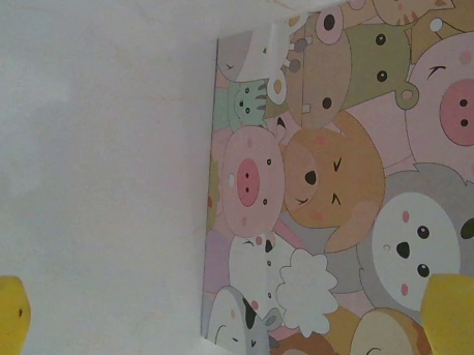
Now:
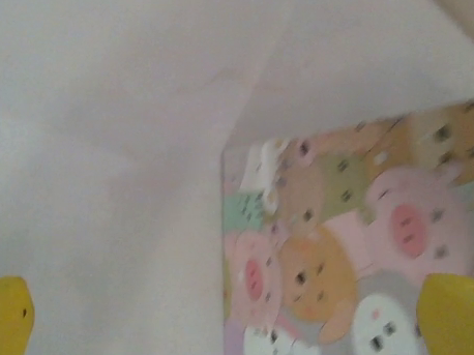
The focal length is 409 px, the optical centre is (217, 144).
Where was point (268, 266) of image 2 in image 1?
[268, 166]
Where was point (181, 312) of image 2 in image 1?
[159, 217]
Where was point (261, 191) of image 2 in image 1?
[266, 79]
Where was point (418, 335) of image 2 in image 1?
[462, 239]
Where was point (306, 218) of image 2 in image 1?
[324, 107]
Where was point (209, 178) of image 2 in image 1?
[199, 68]
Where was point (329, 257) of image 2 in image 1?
[351, 151]
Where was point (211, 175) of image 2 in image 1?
[201, 64]
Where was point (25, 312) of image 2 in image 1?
on the gripper
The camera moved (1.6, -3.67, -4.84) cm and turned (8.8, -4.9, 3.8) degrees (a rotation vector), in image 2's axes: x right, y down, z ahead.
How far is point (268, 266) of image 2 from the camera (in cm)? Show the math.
Match in image 1: (268, 166)
Lens distortion: small
With the camera's turn undone = (268, 166) rotated by (-8.8, 4.9, -3.8) degrees = (309, 226)
Disparity in x = 309 - 268 = 41 px
Pixels from centre = 309 - 217 = 92 px
Depth = (focal length · move right - pixels from centre · move ahead) / disparity = (409 · 1.6 - 92 · (-4.84)) / 41 = (654.4 - (-445.28)) / 41 = 1099.68 / 41 = 26.8 cm
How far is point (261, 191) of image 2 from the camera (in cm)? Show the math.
Match in image 1: (266, 79)
Lens distortion: small
With the camera's turn undone = (266, 79) rotated by (-8.8, 4.9, -3.8) degrees = (299, 138)
Disparity in y = 138 - 191 = -53 px
Pixels from centre = 138 - 144 = -6 px
Depth = (focal length · move down - pixels from centre · move ahead) / disparity = (409 · (-3.67) - (-6) · (-4.84)) / (-53) = (-1501.03 - 29.04) / (-53) = -1530.07 / (-53) = 28.9 cm
